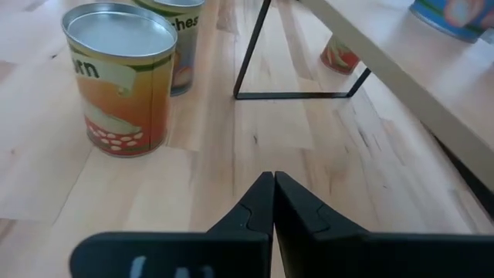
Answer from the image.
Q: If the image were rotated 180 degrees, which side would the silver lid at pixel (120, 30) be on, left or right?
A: right
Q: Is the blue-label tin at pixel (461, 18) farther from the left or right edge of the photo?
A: left
